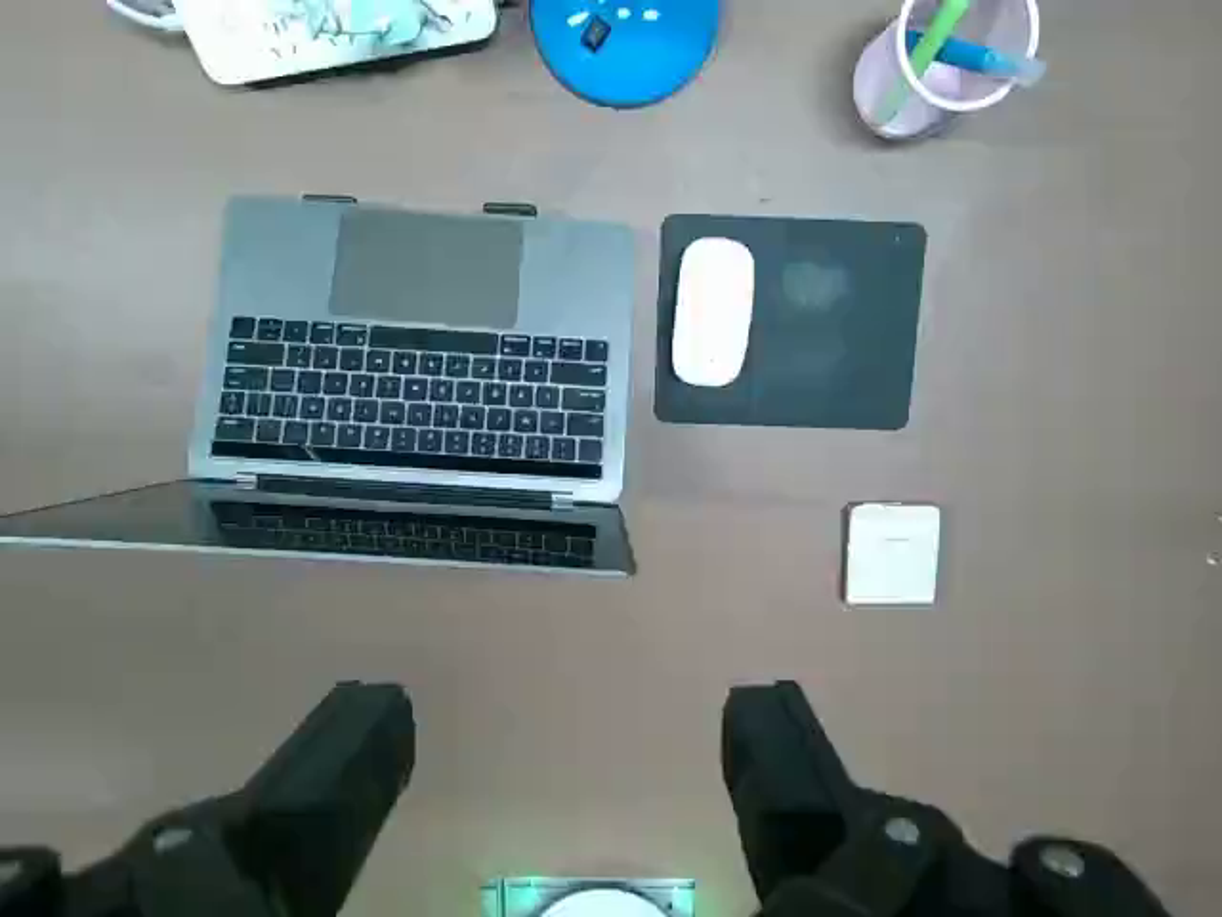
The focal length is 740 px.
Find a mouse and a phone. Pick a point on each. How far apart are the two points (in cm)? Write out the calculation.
Mouse: at (713, 308), depth: about 56.1 cm
Phone: at (894, 556), depth: about 60.8 cm
Difference in the image plane: about 24.9 cm
Depth difference = 60.8 - 56.1 = 4.7 cm
Total distance = sqrt(difference in the image plane^2 + depth difference^2) = sqrt(24.9^2 + 4.7^2) = 25.3 cm
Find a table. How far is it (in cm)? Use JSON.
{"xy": [1070, 765], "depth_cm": 65.9}
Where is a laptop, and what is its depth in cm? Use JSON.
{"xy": [422, 383], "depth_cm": 52.9}
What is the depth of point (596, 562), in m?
0.33
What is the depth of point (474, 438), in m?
0.52
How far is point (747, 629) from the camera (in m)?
0.64
